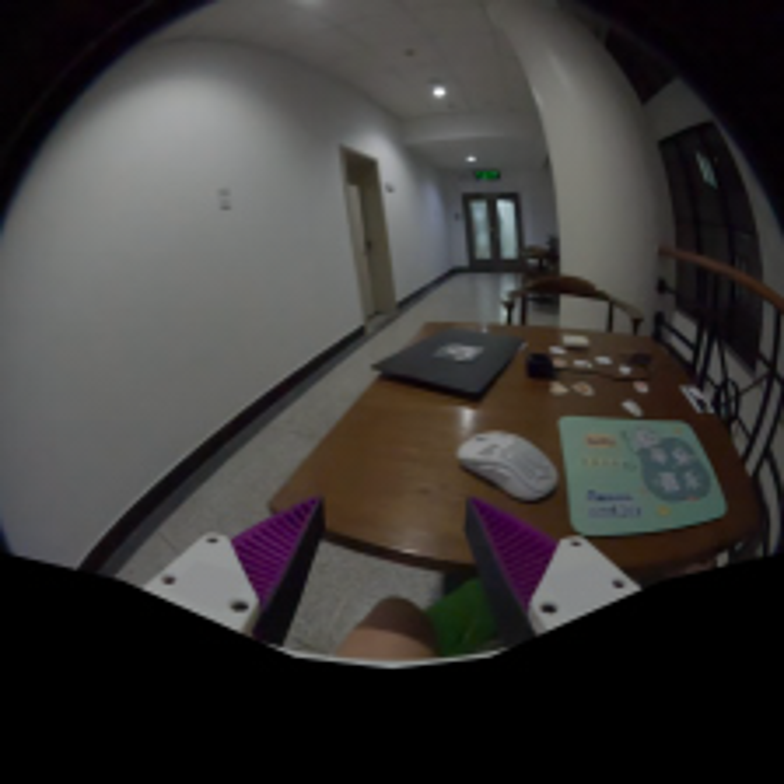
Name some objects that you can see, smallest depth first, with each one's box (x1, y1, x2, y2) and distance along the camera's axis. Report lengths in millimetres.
- white computer mouse: [458, 430, 560, 500]; 303 mm
- black laptop: [374, 329, 522, 399]; 610 mm
- wooden chair: [500, 276, 644, 336]; 1321 mm
- glass double door: [462, 192, 522, 270]; 6087 mm

